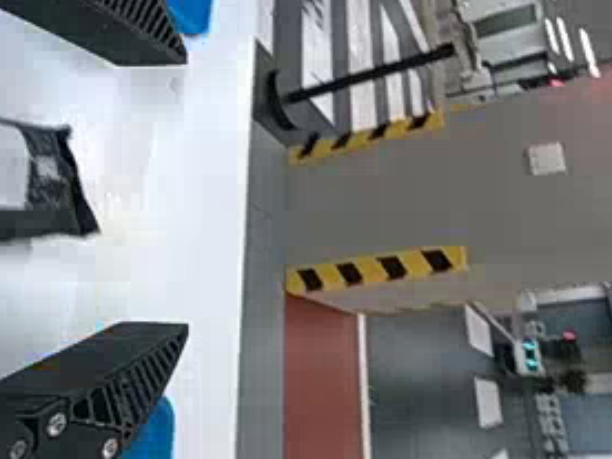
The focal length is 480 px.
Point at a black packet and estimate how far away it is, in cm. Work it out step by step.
Position in the image: (21, 198)
Edges: (28, 125), (28, 238)
Apparent size = 238 - 125 = 113 px
Physical size ≈ 7.6 cm
Depth = focal length · physical size / apparent size = 480 · 7.6 / 113 = 32.3 cm
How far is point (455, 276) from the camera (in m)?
2.01
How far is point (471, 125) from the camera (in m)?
2.04
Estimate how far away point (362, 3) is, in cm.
446.6
